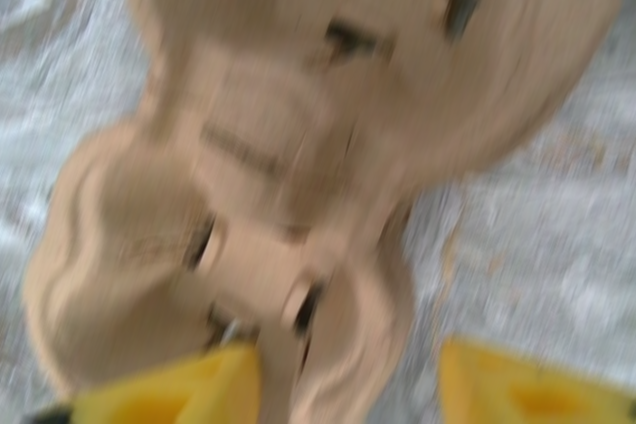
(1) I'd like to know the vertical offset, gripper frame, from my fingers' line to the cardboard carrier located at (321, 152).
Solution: Up: 1.5 in.
